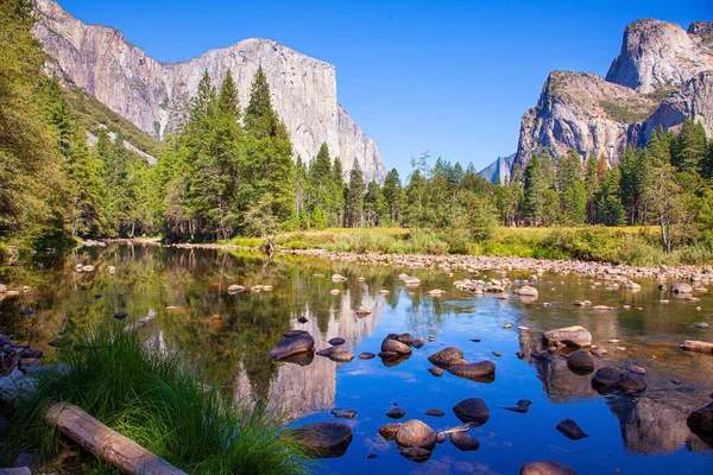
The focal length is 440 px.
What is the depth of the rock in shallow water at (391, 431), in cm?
602.9
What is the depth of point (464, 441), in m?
5.773
